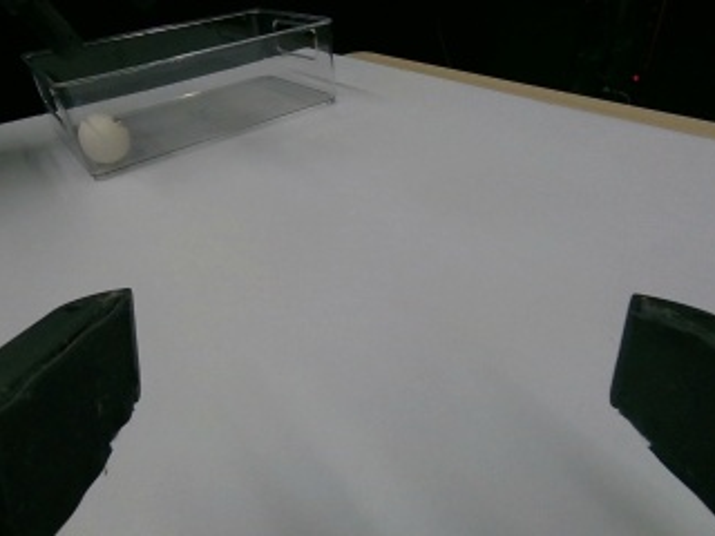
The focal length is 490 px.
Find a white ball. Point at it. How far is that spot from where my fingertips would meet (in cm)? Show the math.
Where the fingertips would meet: at (363, 295), depth ≈ 11.2 cm
White ball: at (103, 132), depth ≈ 38.7 cm
Forward = object depth − fingertip depth = 38.7 − 11.2 = 27.5 cm
Right of the fingertips ≈ -18.6 cm
Down from the fingertips ≈ -11.4 cm
Distance = √(forward² + right² + down²) = √(27.5² + (-18.6)² + (-11.4)²) = 35.1 cm
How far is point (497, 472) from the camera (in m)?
0.165
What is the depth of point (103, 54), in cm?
47.6
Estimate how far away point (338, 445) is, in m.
0.180
